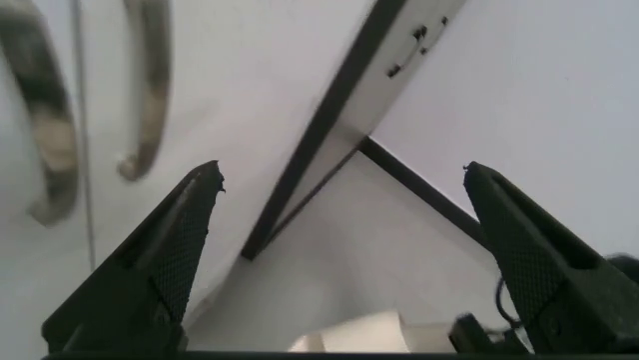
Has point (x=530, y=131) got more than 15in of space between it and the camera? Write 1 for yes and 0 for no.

1

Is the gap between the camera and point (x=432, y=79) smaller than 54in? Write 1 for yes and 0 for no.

1

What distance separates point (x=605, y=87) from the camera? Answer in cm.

About 78.7cm.

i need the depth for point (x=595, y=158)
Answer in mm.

Close to 871mm.

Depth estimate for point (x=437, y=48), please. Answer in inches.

Maybe 35.0in.

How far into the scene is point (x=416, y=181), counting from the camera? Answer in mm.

1140mm or so.

